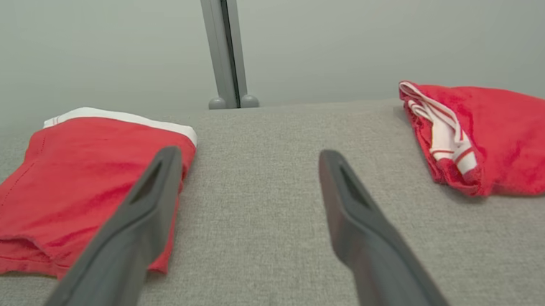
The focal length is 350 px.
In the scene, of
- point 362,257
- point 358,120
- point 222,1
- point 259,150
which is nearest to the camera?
point 362,257

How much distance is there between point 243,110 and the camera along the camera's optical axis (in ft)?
1.51

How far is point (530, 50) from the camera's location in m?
0.67

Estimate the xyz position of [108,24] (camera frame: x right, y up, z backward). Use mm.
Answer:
(-329, 260, -678)

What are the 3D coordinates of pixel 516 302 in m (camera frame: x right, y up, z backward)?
(0.147, -0.090, -0.219)

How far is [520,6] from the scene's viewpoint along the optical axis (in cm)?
62.7

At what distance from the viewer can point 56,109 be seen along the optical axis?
0.79 meters

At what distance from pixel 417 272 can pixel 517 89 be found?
0.81 m

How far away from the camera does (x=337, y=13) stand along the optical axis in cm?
65.2

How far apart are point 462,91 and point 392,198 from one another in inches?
7.16

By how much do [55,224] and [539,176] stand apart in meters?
0.37

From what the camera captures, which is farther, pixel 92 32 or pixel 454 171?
pixel 92 32

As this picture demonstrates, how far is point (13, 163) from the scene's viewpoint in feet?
1.30

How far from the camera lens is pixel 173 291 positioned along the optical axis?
0.23 meters

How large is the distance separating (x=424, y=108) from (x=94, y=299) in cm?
37.2

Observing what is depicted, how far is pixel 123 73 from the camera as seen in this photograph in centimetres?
73.8

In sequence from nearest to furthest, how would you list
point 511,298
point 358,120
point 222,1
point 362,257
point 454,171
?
point 362,257, point 511,298, point 454,171, point 358,120, point 222,1

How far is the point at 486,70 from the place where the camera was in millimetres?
696

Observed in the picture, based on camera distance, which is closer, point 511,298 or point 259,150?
point 511,298

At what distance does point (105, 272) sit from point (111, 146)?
25.5 centimetres

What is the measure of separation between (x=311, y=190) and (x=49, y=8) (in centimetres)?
68.2

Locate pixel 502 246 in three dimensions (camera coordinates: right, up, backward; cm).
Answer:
(16.0, -6.5, -25.1)

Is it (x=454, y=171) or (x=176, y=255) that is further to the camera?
(x=454, y=171)
